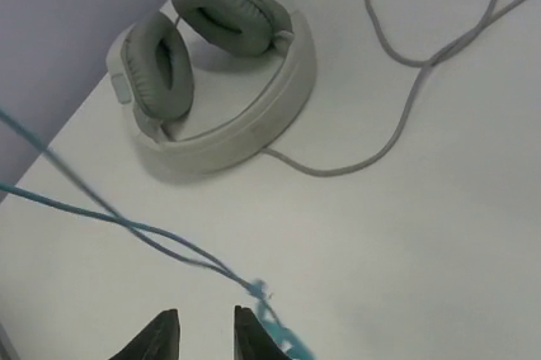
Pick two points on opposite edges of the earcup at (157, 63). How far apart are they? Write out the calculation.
True size ~ 9.6 cm
Edge pixels: (145, 20), (173, 120)
Apparent size = sqrt((173 - 145)**2 + (120 - 20)**2) = 104 px
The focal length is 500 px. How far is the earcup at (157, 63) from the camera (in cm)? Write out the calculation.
Depth = focal length * true size / apparent size = 500 * 9.6 / 104 = 46.2 cm
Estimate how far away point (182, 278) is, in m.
0.41
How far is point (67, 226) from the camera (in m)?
0.54
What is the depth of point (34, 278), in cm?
52.4
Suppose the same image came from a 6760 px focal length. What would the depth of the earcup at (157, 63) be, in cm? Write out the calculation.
Depth = focal length * true size / apparent size = 6760 * 9.6 / 104 = 624.0 cm
